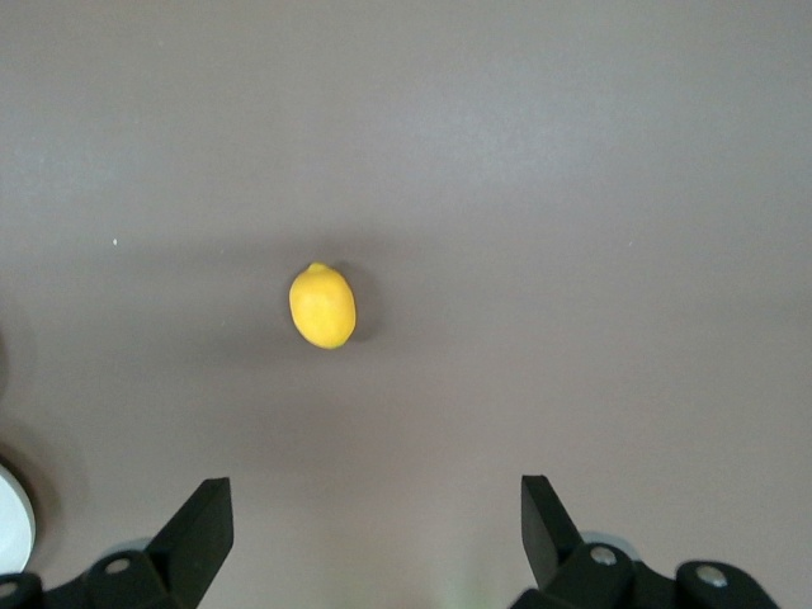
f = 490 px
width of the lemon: 0.082 metres
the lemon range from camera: 0.498 metres
